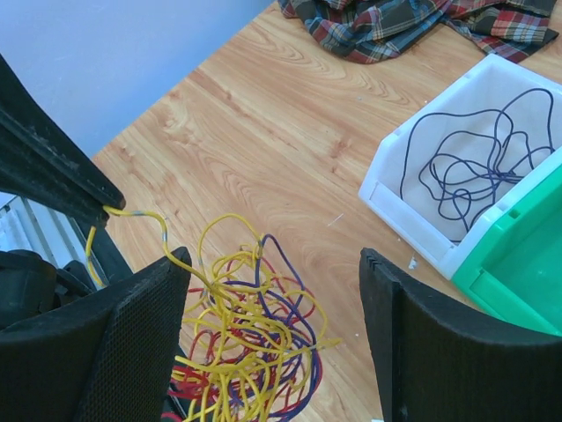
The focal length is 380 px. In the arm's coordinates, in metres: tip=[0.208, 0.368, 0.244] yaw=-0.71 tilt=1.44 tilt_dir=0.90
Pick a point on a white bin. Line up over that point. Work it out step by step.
White bin: pixel (383, 188)
Spot straight below the gripper: (359, 363)
Error right in the picture ≈ 0.044 m
Error up in the picture ≈ 0.147 m
Picture right, in the arm's axes = (cos(yaw), sin(yaw)) = (cos(-0.71), sin(-0.71)) = (0.758, -0.652)
Picture up, in the arm's axes = (-sin(yaw), cos(yaw)) = (0.652, 0.758)
Move = error right × picture right + error up × picture up = 0.044 × (0.758, -0.652) + 0.147 × (0.652, 0.758) = (0.129, 0.083) m
Target = tip + move = (0.208, 0.368) + (0.129, 0.083) = (0.337, 0.451) m
Length of the move = √(0.129² + 0.083²) = 0.153 m
Lined up before moving (within 0.02 m)? 0.153 ≥ 0.02, so no
